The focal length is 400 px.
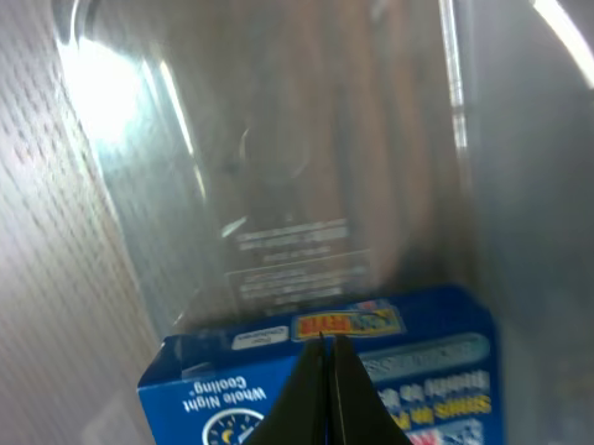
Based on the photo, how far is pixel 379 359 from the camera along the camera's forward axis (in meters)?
0.11

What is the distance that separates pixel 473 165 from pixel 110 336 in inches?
5.41

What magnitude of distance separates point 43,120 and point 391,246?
11.5 cm

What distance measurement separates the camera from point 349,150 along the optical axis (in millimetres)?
125

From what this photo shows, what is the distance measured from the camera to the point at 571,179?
126mm

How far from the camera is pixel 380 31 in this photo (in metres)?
0.12

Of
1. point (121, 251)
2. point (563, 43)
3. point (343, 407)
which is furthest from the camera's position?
point (121, 251)

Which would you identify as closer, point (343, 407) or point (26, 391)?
point (343, 407)

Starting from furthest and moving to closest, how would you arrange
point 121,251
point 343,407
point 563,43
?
1. point 121,251
2. point 563,43
3. point 343,407

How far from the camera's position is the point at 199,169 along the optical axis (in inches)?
5.05

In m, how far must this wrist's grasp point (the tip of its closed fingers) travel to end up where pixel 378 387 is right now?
0.02

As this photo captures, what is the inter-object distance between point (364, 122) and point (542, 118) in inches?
2.22

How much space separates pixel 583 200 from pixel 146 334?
158 millimetres

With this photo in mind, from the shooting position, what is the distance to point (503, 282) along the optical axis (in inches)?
5.40

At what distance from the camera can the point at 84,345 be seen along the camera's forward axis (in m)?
0.15

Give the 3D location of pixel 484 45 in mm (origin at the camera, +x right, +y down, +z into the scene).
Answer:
(56, -53, 114)

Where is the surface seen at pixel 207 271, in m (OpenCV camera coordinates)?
(-0.030, 0.017, 0.138)

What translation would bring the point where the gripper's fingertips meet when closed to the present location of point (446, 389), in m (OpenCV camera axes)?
(0.035, 0.013, 0.015)

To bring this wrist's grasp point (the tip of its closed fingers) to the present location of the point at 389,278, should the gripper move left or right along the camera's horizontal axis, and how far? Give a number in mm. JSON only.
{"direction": "right", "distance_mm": 25}

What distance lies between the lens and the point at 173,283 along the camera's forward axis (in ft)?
0.46

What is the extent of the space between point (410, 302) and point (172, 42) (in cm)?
10.7

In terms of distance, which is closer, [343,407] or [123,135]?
[343,407]

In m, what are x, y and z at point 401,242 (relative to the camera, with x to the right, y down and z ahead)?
(0.036, 0.007, 0.134)

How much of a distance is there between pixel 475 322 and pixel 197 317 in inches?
3.62

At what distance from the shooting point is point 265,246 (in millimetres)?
135

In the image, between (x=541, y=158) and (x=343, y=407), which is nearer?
(x=343, y=407)

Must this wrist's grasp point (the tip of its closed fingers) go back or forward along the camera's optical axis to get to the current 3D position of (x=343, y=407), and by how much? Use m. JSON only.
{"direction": "back", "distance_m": 0.033}
